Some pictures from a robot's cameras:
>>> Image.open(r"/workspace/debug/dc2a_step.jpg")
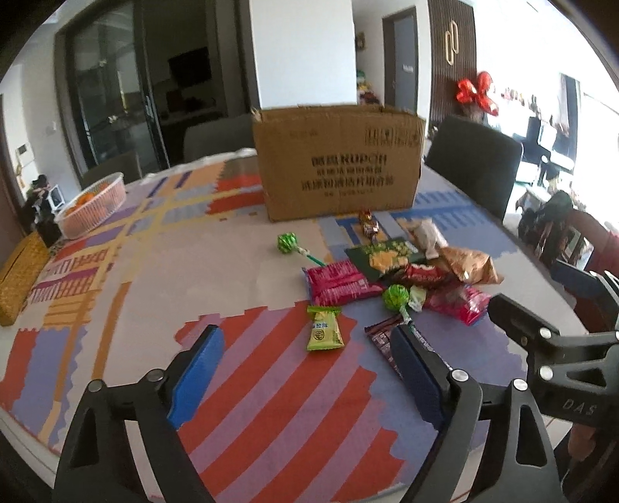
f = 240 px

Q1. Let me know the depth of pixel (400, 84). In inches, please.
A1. Around 101 inches

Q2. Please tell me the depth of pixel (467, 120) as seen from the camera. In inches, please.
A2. Around 24 inches

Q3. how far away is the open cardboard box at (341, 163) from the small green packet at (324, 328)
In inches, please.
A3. Around 8 inches

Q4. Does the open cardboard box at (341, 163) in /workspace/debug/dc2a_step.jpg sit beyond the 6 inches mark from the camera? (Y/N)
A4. Y

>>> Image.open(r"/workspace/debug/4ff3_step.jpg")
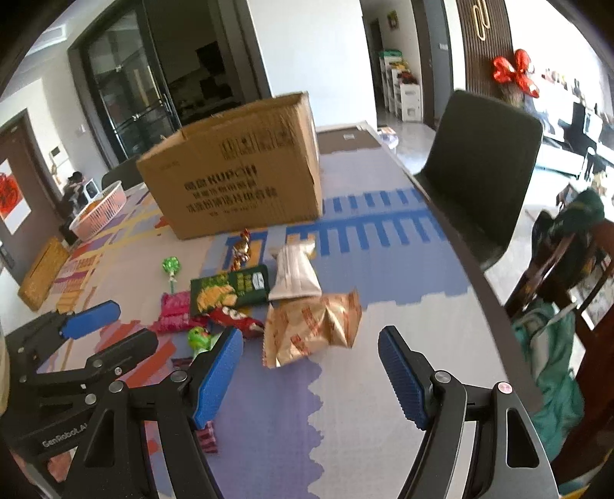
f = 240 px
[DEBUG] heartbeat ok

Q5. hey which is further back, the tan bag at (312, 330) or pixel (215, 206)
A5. Pixel (215, 206)

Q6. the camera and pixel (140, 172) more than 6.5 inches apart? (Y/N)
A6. Y

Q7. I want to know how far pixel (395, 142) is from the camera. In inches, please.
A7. Around 68 inches

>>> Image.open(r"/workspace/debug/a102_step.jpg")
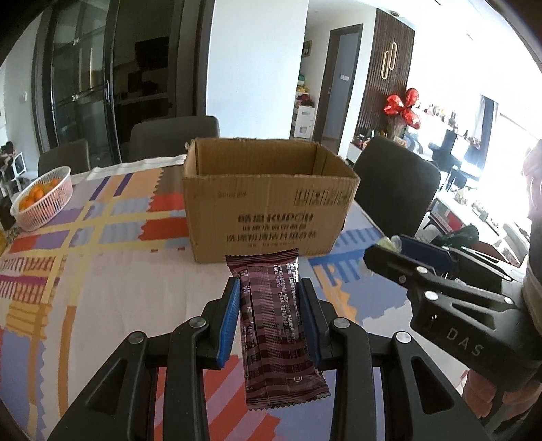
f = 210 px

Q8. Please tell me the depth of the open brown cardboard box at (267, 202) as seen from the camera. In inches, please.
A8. Around 10 inches

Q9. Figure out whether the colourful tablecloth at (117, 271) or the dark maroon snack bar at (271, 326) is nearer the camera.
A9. The dark maroon snack bar

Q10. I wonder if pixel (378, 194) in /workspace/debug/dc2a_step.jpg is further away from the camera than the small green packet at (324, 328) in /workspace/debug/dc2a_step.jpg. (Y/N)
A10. Y

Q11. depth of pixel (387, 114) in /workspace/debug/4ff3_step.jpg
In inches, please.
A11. Around 129 inches

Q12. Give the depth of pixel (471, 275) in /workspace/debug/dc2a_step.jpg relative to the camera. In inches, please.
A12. Around 8 inches

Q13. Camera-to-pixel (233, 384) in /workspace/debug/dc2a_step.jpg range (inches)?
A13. Around 7 inches

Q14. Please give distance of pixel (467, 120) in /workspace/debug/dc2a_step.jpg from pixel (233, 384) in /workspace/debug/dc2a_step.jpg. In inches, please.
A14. Around 40 inches

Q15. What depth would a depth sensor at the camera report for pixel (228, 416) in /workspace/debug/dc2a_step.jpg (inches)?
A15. Around 6 inches

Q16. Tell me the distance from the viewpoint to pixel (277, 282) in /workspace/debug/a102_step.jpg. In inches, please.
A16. Around 5 inches

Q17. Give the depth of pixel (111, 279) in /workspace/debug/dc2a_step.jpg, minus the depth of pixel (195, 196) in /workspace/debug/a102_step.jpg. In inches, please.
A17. 2 inches

